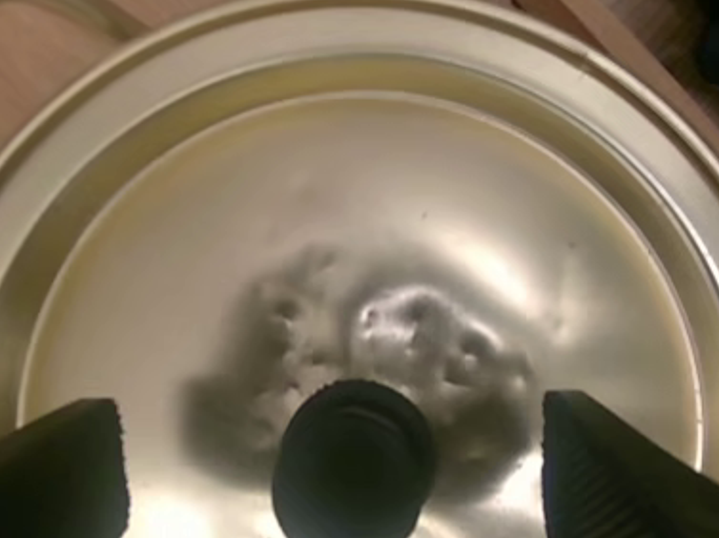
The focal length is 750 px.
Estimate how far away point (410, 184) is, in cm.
14.1
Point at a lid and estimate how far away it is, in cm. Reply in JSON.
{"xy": [369, 216], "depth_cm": 14.0}
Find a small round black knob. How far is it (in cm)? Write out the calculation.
Location: (351, 470)
Endpoints: (279, 442), (422, 506)
Apparent size = √((422 - 279)² + (506 - 442)²) = 157 px
Physical size ≈ 2.4 cm
Distance from the camera = focal length · physical size / apparent size = 750 · 2.4 / 157 = 11.5 cm
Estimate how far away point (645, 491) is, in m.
0.080
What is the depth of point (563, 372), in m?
0.140
